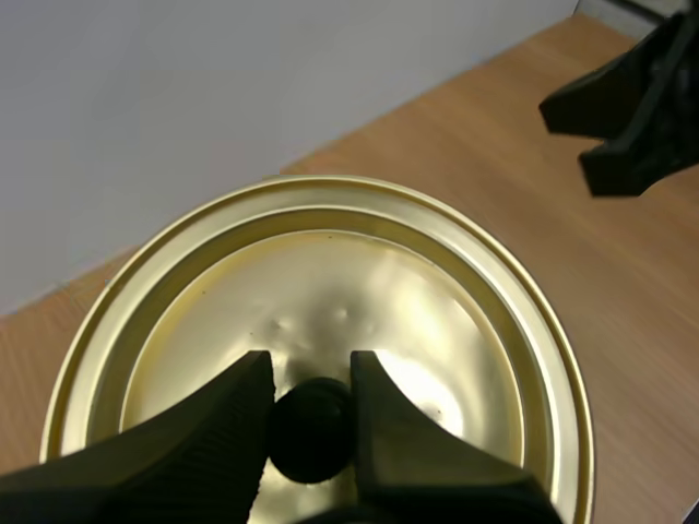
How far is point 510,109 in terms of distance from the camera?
20.31 inches

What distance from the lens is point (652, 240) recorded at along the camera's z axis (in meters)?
0.418

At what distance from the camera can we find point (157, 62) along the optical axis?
30.1 cm

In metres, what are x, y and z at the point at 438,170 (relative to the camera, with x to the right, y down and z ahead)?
(0.088, -0.098, 0.463)

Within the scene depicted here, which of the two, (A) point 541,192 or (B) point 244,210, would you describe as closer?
(B) point 244,210

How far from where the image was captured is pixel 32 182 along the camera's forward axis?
305 mm

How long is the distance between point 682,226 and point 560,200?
0.122 meters

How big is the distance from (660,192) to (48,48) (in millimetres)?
551

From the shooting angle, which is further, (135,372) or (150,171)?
(150,171)

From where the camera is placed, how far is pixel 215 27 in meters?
0.310

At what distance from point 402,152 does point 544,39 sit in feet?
1.010

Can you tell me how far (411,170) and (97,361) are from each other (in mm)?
374

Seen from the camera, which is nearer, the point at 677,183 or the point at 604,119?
the point at 604,119

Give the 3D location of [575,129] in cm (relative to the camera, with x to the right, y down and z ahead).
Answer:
(12.6, -7.6, 24.4)

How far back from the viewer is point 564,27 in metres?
0.609

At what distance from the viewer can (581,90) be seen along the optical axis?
0.755 feet

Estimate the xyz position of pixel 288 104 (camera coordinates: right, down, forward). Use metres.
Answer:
(-0.066, -0.151, 0.407)

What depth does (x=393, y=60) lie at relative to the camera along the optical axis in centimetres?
45.7

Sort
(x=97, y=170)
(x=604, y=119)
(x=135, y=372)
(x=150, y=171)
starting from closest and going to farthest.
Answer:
(x=135, y=372) < (x=604, y=119) < (x=97, y=170) < (x=150, y=171)

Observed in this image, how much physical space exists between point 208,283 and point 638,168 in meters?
0.176

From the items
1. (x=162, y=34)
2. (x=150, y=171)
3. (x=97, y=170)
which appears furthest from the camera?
(x=150, y=171)

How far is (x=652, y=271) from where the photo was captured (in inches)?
15.74

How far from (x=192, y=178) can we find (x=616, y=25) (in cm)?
62.3
